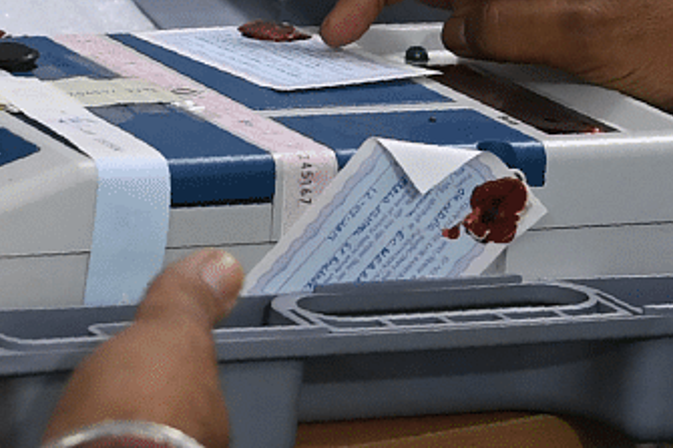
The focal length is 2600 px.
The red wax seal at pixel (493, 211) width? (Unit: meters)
0.022 m
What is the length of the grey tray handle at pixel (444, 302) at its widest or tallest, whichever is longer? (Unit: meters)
0.123 m
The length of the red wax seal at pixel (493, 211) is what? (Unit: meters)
0.034 m
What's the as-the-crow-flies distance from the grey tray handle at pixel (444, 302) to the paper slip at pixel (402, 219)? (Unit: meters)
0.040 m
